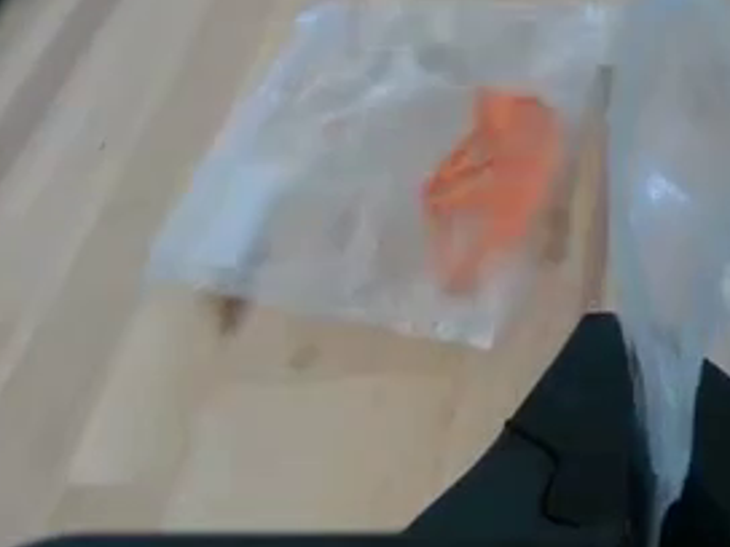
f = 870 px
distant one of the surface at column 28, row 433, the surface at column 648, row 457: The surface at column 28, row 433.
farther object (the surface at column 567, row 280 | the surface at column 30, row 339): The surface at column 30, row 339.
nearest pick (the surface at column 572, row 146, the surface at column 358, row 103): The surface at column 572, row 146.
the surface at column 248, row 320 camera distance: 0.33m.
